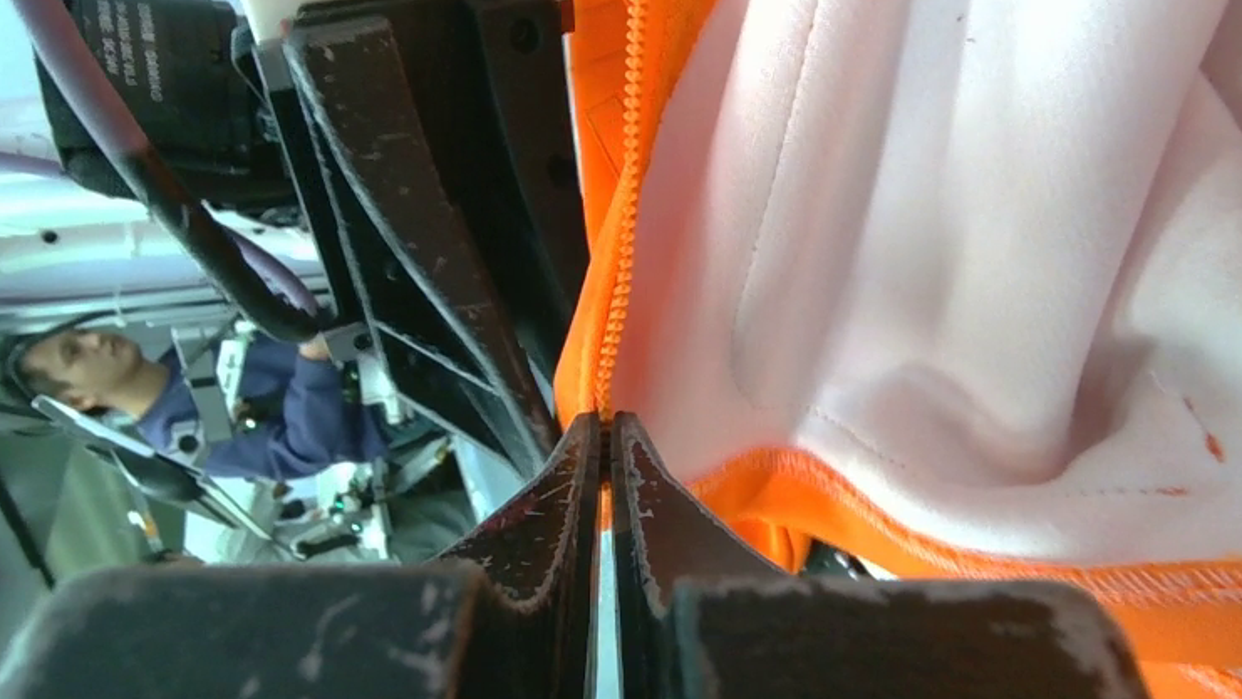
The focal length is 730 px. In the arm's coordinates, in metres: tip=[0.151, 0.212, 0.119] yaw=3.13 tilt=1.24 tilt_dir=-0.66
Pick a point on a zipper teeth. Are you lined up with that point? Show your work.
Zipper teeth: at (610, 349)
Going straight down, the gripper lands at: (873, 381)
Gap right in the image ≈ -0.008 m
Gap up in the image ≈ 0.014 m
Image right, in the arm's axes = (cos(yaw), sin(yaw)) = (cos(3.13), sin(3.13)) = (-1.000, 0.012)
Image up, in the arm's axes = (-sin(yaw), cos(yaw)) = (-0.012, -1.000)
Move = gap right * image right + gap up * image up = -0.008 * (-1.000, 0.012) + 0.014 * (-0.012, -1.000) = (0.008, -0.014) m
Target = tip + move = (0.151, 0.212) + (0.008, -0.014) = (0.159, 0.198) m
Length of the move = sqrt(0.008^2 + (-0.014)^2) = 0.016 m
Lined up (within 0.02 m)? 0.016 < 0.02, so yes
